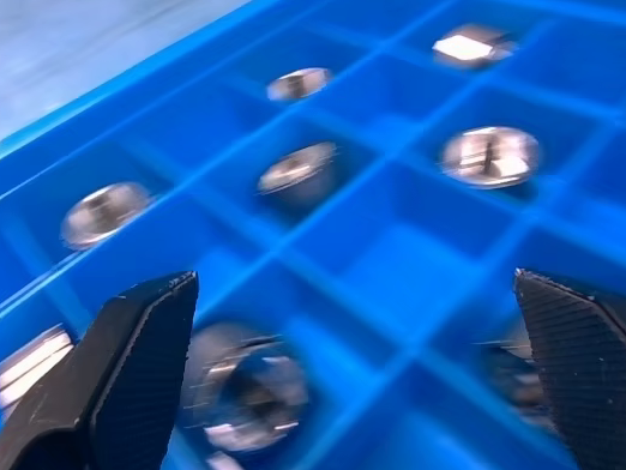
- What distance separates the spot at pixel (x=301, y=413) from the camera? Tell me briefly.
- I'd estimate 13.7cm.
- The spot at pixel (x=301, y=413) from the spot at pixel (x=587, y=368), distance? Tell me briefly.
- Just about 8.1cm.
- Order the spot at pixel (x=395, y=180) and the spot at pixel (x=242, y=333) by distance to the camera: which is closest? Tell me briefly.
- Going with the spot at pixel (x=242, y=333).
